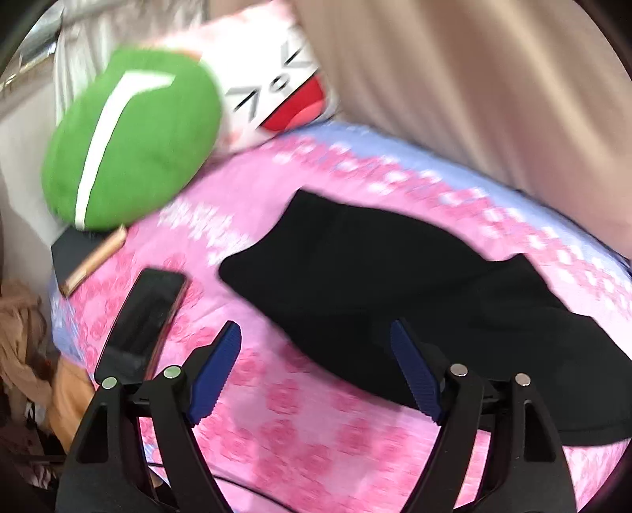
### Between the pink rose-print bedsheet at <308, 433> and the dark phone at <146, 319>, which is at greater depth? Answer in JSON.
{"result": "dark phone"}

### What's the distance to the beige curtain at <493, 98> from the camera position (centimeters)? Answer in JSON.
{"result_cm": 26.4}

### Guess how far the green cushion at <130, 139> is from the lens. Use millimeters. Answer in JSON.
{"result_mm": 248}

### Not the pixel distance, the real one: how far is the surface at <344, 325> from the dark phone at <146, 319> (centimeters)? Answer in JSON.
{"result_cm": 20.7}

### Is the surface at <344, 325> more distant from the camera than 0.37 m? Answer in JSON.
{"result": false}

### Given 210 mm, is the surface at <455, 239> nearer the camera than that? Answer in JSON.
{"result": false}

